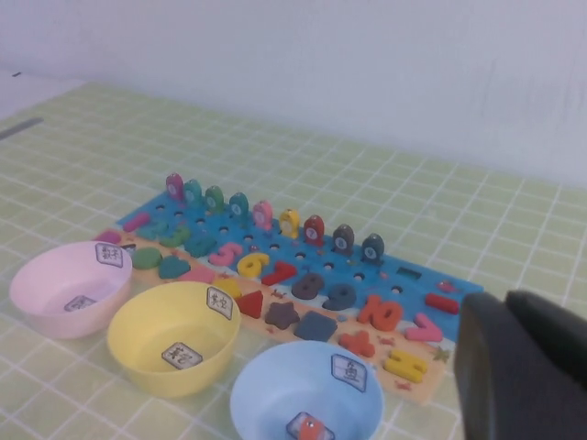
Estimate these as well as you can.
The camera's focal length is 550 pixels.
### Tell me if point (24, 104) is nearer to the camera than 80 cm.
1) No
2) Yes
1)

